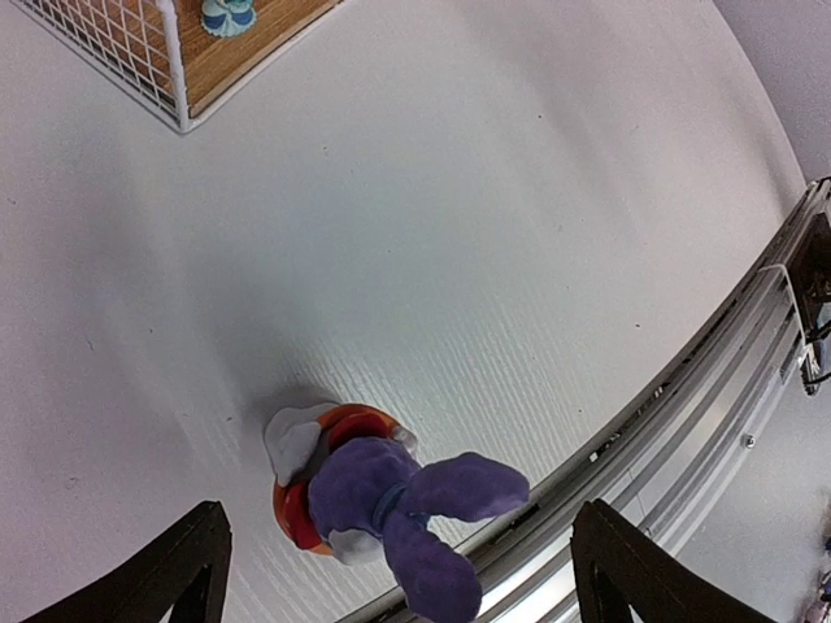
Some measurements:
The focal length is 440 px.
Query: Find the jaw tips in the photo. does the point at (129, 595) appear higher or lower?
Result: lower
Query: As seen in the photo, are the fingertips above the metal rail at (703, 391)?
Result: no
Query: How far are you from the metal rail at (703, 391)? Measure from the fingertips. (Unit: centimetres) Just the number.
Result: 25.3
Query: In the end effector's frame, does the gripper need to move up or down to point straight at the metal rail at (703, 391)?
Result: down
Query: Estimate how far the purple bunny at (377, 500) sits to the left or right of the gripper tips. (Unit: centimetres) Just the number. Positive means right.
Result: -0.6
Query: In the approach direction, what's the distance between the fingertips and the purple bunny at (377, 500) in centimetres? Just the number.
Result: 1.1
